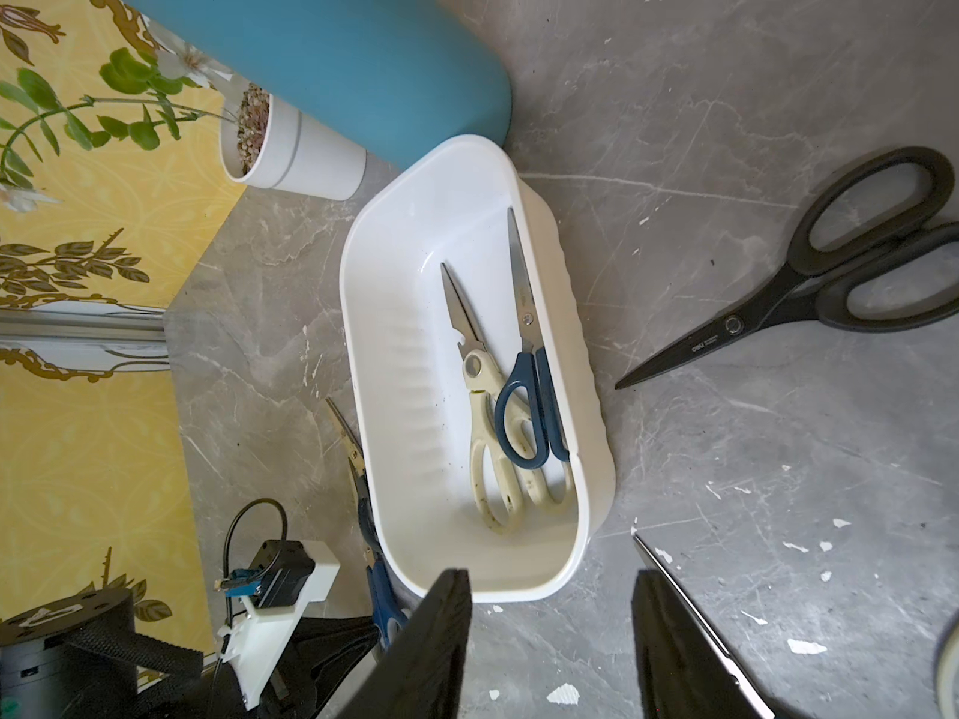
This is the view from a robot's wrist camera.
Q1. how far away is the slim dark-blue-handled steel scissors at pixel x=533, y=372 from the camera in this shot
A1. 259 millimetres

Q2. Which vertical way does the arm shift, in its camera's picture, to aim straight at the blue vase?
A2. Up

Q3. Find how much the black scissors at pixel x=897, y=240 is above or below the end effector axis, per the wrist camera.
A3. Up: 52 millimetres

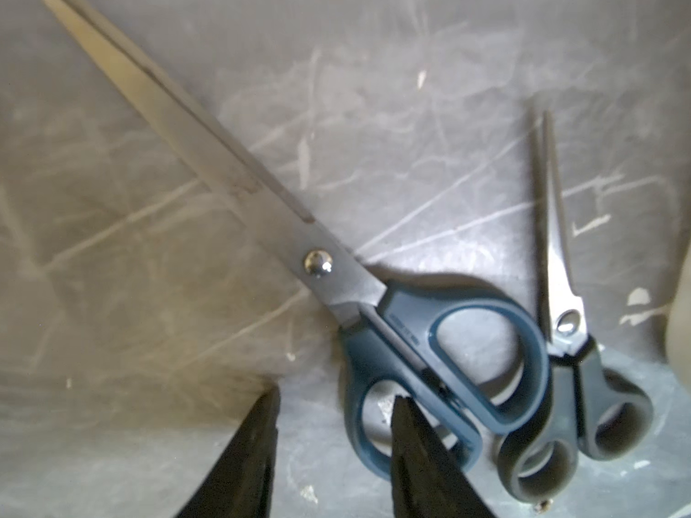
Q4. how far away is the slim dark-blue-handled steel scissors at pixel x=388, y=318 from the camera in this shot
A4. 85 millimetres

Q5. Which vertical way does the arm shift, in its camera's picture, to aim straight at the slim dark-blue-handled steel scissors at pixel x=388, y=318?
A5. Up

